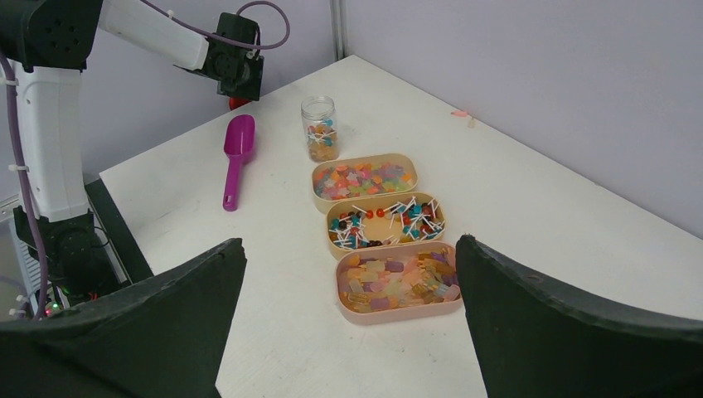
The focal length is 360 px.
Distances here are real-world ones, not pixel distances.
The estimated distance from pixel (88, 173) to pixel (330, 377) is twenty-seven inches.
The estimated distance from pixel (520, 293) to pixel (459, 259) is two inches.
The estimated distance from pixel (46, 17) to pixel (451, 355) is twenty-four inches.
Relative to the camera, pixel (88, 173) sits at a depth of thirty-one inches.
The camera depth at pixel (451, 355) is nineteen inches.
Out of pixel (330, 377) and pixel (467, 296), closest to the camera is pixel (467, 296).
